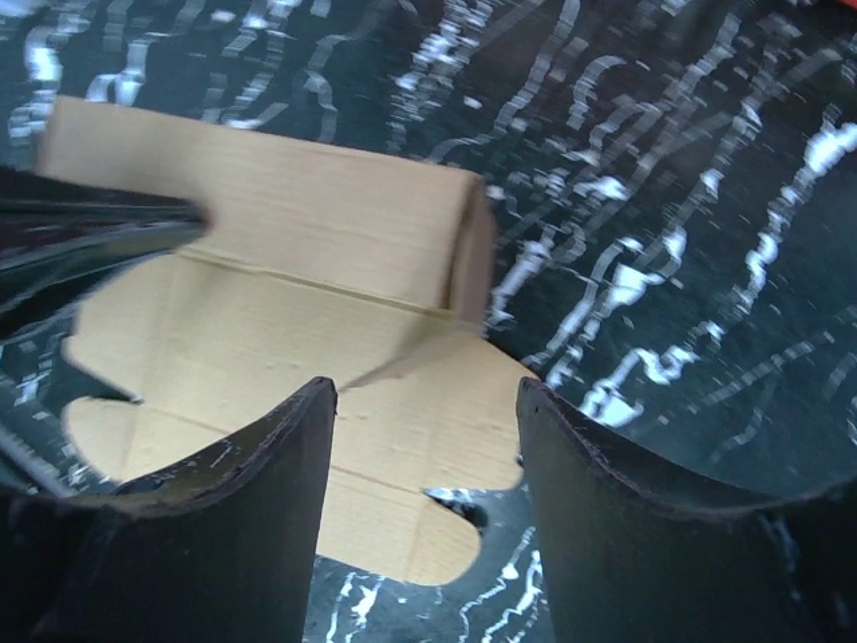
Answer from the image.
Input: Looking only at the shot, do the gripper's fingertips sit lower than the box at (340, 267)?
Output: Yes.
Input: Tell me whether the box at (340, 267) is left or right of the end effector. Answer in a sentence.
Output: Horizontally, the box at (340, 267) is offset from the gripper to the left.
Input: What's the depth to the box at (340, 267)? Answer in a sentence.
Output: From where the picture was taken, the box at (340, 267) is about 18.6 centimeters away.
